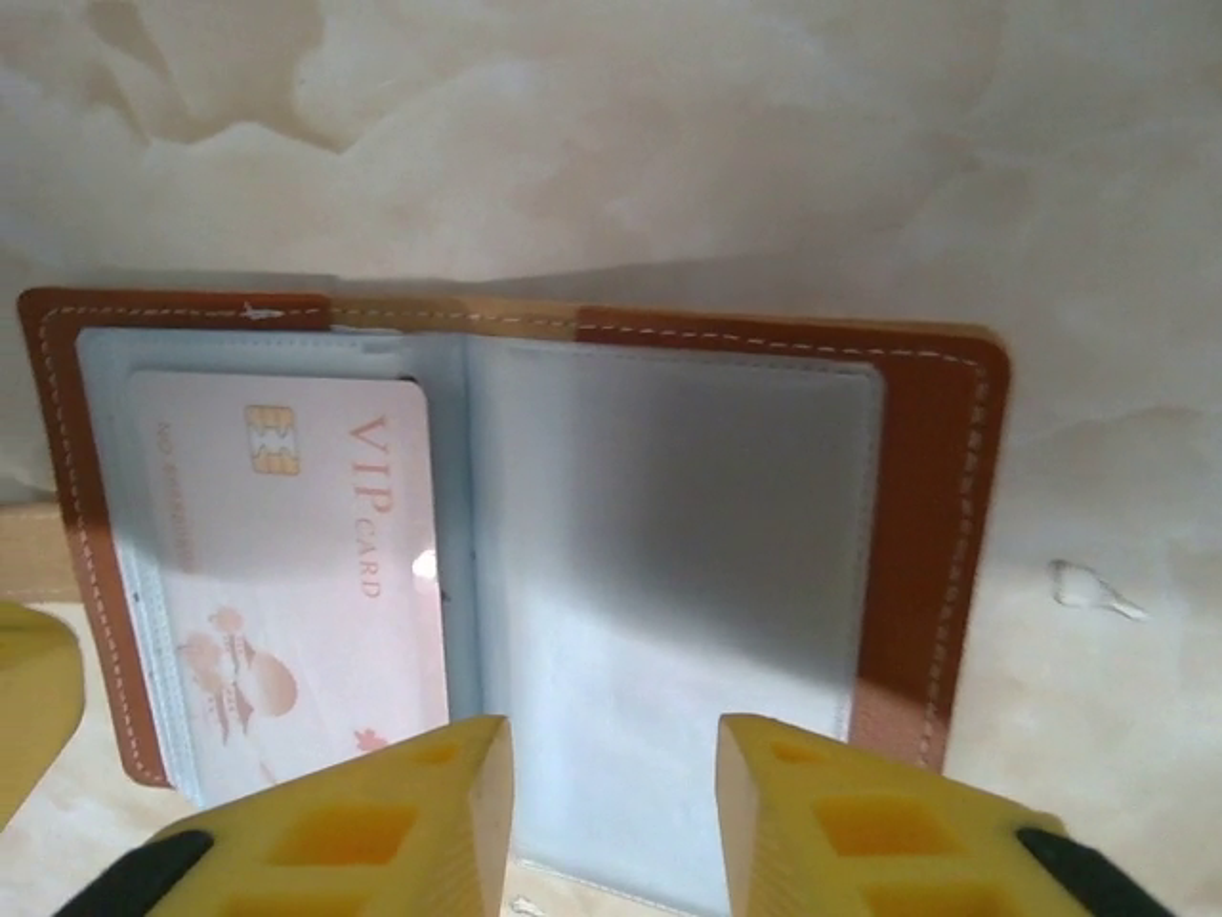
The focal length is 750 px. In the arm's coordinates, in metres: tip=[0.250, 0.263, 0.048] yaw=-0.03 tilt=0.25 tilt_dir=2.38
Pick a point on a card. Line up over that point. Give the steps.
Card: at (291, 486)
Going straight down, the gripper lands at: (647, 642)
Gap right in the picture: about -0.058 m
Gap up in the picture: about 0.023 m
Picture right, in the arm's axes = (cos(yaw), sin(yaw)) = (cos(-0.03), sin(-0.03)) = (1.000, -0.030)
Picture up, in the arm's axes = (-sin(yaw), cos(yaw)) = (0.030, 1.000)
Move = gap right * picture right + gap up * picture up = -0.058 * (1.000, -0.030) + 0.023 * (0.030, 1.000) = (-0.057, 0.025) m
Goal = tip + move = (0.250, 0.263) + (-0.057, 0.025) = (0.193, 0.288) m
Length of the move = sqrt((-0.057)^2 + 0.025^2) = 0.062 m
Already lined up (within 0.02 m)? 0.062 >= 0.02, so no
